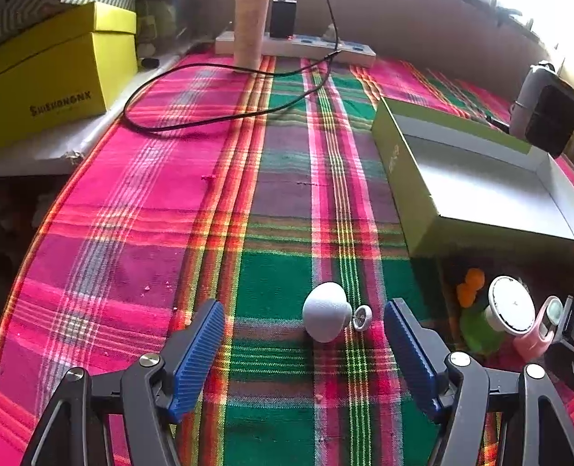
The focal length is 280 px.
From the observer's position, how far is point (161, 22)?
1.116ft

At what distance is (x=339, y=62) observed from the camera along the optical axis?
1.223 ft

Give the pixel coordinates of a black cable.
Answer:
(195, 120)

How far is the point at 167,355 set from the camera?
0.077 metres

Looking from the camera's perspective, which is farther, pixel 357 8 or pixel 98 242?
pixel 357 8

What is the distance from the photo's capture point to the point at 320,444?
91mm

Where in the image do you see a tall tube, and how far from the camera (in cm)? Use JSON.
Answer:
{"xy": [252, 17], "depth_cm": 25.6}

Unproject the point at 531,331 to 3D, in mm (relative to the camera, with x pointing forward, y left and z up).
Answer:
(104, -134, -56)

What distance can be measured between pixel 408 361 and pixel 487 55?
2.492 ft

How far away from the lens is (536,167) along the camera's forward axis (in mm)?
240

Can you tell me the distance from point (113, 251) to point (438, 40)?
71.1 cm

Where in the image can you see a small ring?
(367,318)

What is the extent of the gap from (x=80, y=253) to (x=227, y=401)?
120 mm

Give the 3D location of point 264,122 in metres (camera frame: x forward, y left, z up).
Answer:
(0.232, 0.021, 0.097)

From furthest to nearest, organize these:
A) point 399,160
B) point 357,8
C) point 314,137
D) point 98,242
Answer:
point 357,8 > point 314,137 > point 399,160 > point 98,242

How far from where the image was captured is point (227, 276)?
13.8cm

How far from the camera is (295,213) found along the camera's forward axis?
0.549 ft

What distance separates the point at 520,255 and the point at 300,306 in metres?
0.155

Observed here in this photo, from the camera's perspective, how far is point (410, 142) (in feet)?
0.761

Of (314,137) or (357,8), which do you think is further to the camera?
(357,8)

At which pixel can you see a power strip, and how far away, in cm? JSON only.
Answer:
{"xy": [299, 47], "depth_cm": 36.1}
